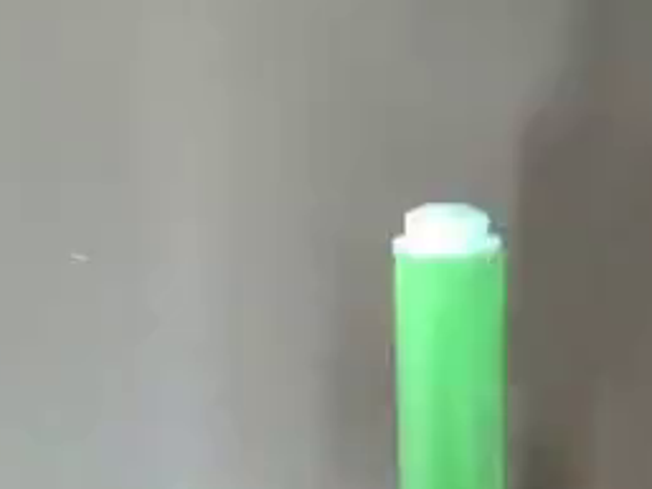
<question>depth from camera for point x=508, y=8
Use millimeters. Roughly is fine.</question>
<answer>~194 millimeters</answer>
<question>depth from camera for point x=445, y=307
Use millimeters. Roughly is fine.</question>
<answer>~136 millimeters</answer>
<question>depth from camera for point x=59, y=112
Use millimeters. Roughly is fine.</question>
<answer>~215 millimeters</answer>
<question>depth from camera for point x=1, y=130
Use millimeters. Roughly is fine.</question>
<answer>~219 millimeters</answer>
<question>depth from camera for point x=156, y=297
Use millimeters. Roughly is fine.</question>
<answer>~214 millimeters</answer>
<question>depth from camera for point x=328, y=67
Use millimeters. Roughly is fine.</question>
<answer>~203 millimeters</answer>
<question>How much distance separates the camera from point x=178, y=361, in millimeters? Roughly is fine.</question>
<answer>~214 millimeters</answer>
